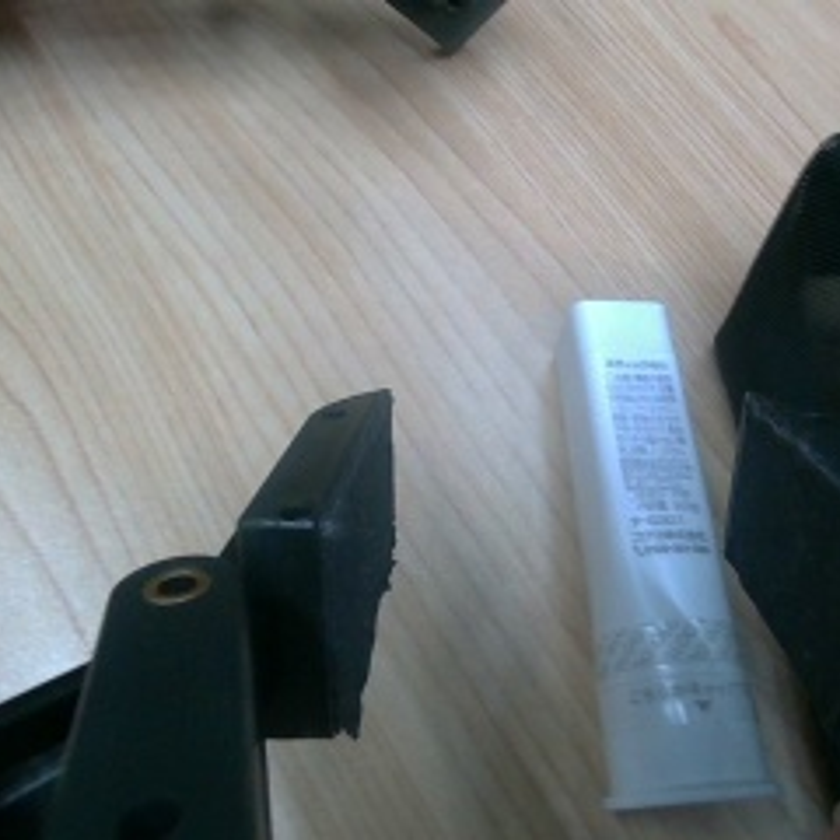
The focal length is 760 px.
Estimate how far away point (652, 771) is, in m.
0.108
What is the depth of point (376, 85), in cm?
19.5
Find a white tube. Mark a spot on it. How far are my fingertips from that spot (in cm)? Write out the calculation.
Where the fingertips would meet: pixel (548, 463), depth ≈ 11.2 cm
White tube: pixel (684, 747), depth ≈ 10.8 cm
Ahead = object depth − fingertip depth = 10.8 − 11.2 = -0.4 cm
Right of the fingertips ≈ 1.9 cm
Down from the fingertips ≈ 4.0 cm
Distance = √(ahead² + right² + down²) = √((-0.4)² + 1.9² + 4.0²) = 4.4 cm
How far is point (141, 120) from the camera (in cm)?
17.8
